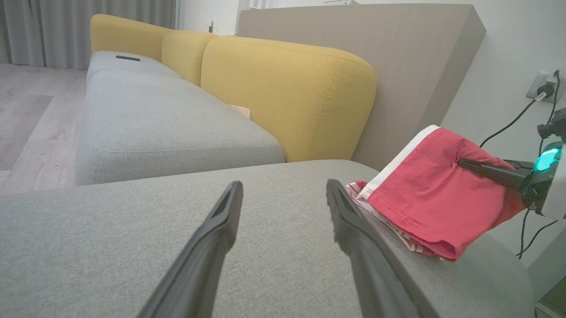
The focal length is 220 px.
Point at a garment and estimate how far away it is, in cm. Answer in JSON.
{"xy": [424, 194], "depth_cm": 32.2}
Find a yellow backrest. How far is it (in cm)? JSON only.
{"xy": [287, 88], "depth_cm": 79.6}
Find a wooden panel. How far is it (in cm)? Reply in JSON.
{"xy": [398, 58], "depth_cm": 77.5}
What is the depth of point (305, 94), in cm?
73.0
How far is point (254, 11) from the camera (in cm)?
146.0
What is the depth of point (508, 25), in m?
0.695
